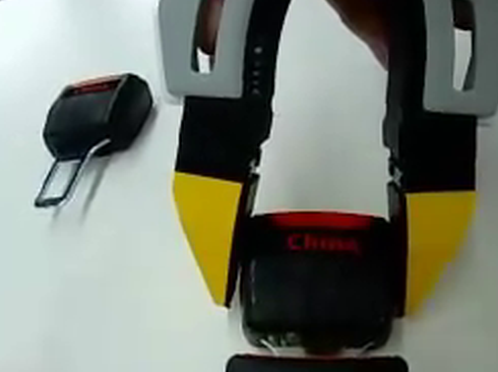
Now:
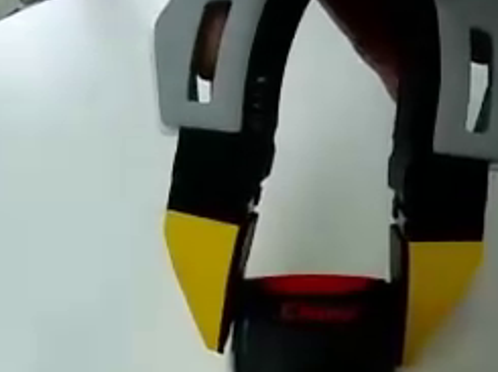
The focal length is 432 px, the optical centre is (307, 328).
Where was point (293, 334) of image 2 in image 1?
moved
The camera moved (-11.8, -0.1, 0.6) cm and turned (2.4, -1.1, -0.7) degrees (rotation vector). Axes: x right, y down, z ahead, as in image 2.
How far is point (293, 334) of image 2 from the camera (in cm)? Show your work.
Same point in image 1: it moved, so can't triangulate
Depth by eye ≈ 12.7 cm
